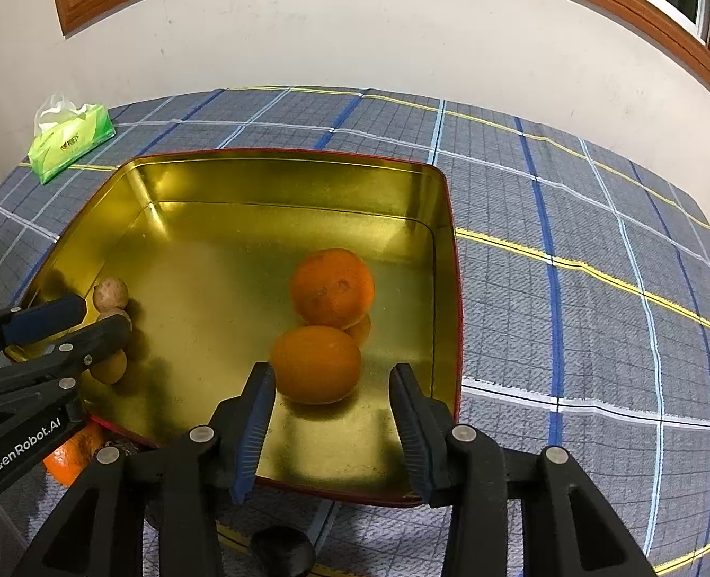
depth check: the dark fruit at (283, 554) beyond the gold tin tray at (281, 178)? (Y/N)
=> N
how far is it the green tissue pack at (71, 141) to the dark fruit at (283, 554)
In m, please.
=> About 0.506 m.
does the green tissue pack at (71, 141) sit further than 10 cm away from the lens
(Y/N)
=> Y
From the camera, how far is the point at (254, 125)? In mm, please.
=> About 317 mm from the camera.
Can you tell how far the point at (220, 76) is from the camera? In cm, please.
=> About 49.7 cm from the camera.
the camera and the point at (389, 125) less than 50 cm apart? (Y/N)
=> Y
